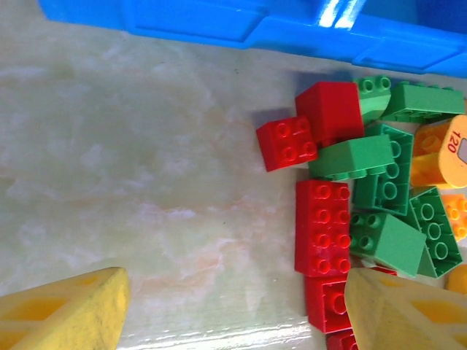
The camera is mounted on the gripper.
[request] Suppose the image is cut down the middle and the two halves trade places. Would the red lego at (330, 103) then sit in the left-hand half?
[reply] Yes
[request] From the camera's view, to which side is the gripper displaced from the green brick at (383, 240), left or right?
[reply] Left
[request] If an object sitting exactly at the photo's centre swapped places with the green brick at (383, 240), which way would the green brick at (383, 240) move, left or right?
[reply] Left
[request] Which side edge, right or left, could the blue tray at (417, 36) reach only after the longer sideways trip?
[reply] Left
